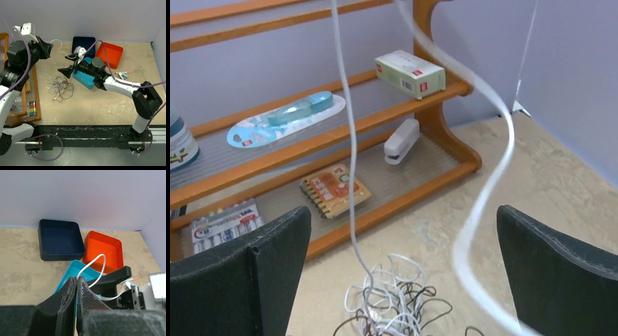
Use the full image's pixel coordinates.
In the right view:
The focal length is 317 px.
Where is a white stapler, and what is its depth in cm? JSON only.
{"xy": [400, 141], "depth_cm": 56.6}
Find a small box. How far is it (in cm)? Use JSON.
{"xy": [410, 73], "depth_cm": 45.2}
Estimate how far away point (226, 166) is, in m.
0.37
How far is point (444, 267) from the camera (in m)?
0.44
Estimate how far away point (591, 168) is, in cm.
57.7
